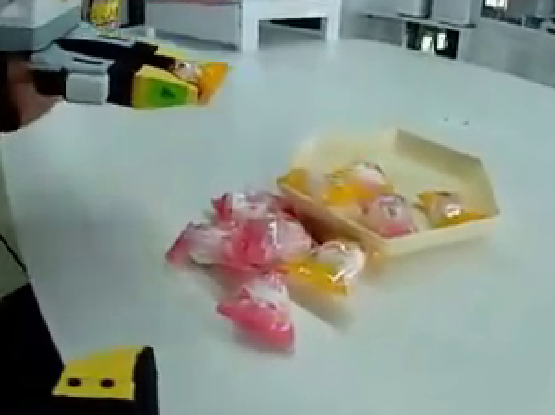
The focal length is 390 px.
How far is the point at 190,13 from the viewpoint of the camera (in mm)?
1117

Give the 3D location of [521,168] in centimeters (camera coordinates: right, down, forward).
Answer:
(31.2, -4.7, 42.8)

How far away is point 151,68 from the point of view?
0.254m

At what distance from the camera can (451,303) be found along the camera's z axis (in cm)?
25.1

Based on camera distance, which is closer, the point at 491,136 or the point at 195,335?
the point at 195,335

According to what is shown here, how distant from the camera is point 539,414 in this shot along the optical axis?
0.165 m

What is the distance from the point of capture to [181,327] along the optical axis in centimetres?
24.4

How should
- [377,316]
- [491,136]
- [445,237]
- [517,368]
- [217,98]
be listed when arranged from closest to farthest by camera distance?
[517,368] → [377,316] → [445,237] → [491,136] → [217,98]

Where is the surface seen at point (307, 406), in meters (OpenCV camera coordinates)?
(0.012, 0.111, 0.195)

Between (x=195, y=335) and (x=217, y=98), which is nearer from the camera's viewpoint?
(x=195, y=335)

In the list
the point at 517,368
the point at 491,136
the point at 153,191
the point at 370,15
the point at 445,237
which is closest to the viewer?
the point at 517,368

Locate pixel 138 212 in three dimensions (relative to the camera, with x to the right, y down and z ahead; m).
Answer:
(-0.135, 0.007, 0.358)

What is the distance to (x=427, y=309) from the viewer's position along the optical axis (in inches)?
9.80

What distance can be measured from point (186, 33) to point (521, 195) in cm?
115.0

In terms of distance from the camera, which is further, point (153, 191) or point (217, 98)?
point (217, 98)

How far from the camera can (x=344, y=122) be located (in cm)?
55.1

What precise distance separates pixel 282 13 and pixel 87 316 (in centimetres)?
100.2

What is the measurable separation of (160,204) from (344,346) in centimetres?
22.4

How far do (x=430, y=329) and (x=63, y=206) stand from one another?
1.172ft

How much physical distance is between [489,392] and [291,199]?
214 millimetres

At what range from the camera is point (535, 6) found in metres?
4.451

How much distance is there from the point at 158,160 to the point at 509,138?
19.91 inches

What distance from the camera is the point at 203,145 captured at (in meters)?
0.479
